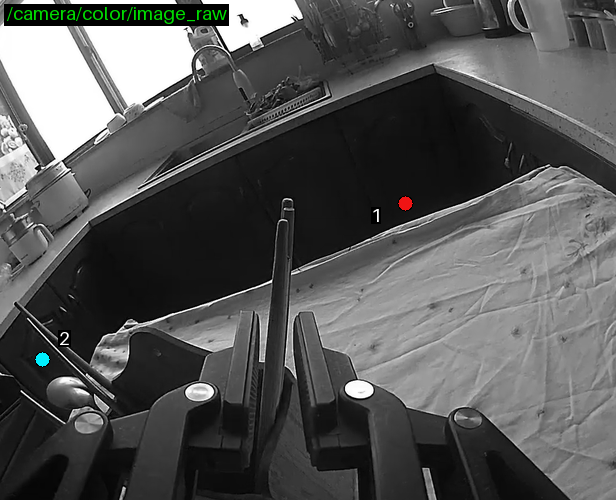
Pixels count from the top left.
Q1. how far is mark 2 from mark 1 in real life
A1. 4.4 ft

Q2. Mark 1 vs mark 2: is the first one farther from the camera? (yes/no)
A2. yes

